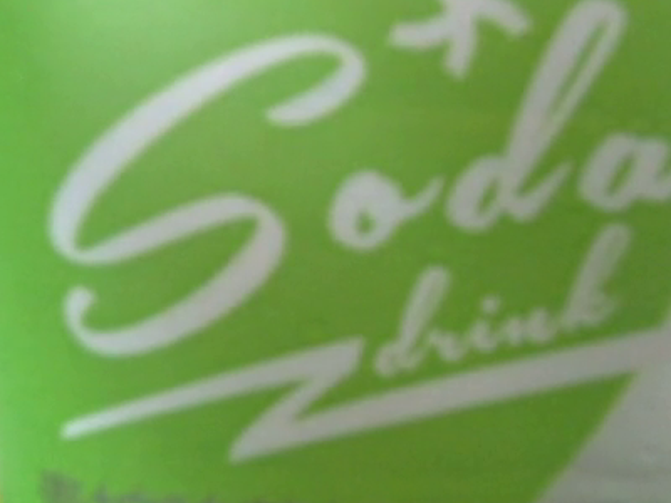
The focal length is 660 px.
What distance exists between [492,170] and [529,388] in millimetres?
18

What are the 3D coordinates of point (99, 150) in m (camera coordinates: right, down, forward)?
(-0.018, -0.008, 0.050)

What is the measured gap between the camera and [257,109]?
0.05 m

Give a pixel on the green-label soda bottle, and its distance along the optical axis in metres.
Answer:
(363, 243), 0.050 metres

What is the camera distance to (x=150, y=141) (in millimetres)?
49

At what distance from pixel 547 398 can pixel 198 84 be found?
1.43 inches

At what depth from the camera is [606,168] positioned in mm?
50

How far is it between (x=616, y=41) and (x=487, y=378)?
0.091ft

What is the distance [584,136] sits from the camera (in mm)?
50

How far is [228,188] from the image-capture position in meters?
0.05

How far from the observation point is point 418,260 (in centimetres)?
5.0

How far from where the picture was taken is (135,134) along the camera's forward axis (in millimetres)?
49

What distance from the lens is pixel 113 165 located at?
0.164ft

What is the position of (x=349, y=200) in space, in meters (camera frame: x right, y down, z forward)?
(0.001, -0.004, 0.049)
